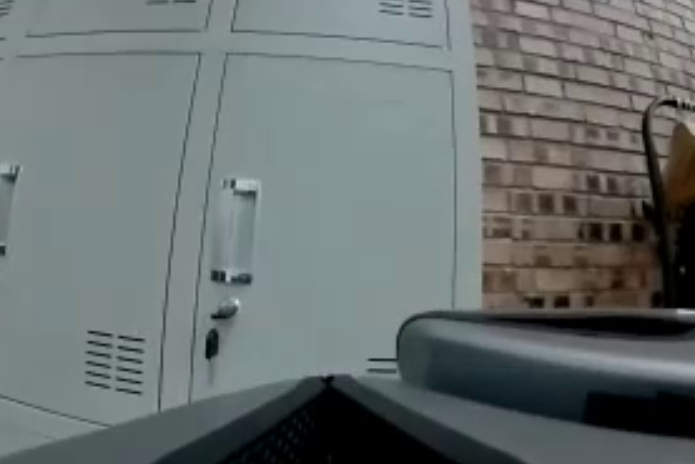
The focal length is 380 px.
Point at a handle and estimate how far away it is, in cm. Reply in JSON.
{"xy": [234, 209], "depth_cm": 37.9}
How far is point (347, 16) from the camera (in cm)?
42.3
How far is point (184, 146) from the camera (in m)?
0.390
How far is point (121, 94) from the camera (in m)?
0.397
